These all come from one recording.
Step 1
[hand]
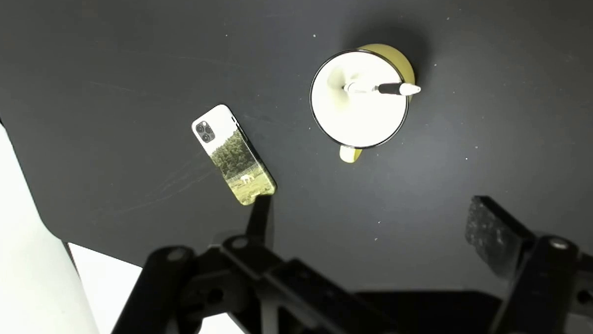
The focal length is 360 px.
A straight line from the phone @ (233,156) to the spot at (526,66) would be 382 mm long.
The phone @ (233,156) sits 542 mm from the camera.
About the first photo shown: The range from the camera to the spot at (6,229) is 864 mm.
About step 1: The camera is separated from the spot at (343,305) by 81 mm.
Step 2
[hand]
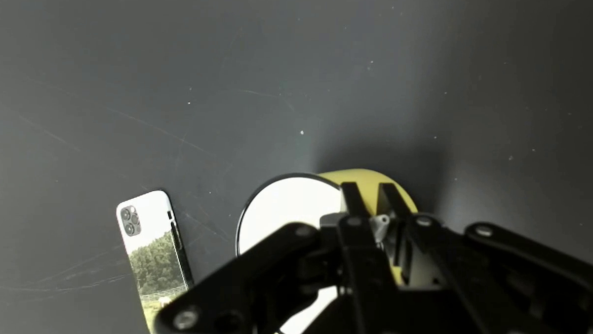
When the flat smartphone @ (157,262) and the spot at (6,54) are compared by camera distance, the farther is the spot at (6,54).
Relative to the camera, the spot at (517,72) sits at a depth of 216 mm.
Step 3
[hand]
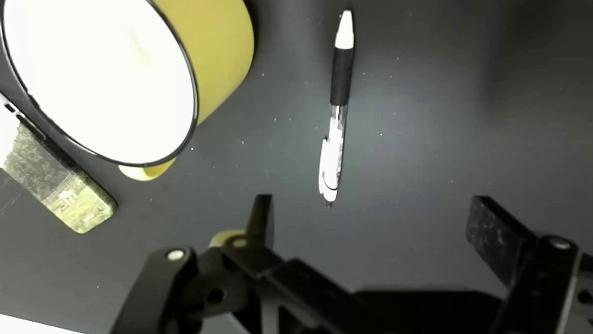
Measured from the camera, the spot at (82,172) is 340 mm away.
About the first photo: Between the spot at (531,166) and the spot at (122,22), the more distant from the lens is the spot at (122,22).
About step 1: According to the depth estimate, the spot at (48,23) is 599 mm from the camera.
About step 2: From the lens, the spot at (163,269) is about 373 mm away.
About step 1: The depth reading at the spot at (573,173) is 376 mm.
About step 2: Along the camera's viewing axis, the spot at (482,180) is 232 mm out.
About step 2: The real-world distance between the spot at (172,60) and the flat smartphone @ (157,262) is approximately 203 mm.
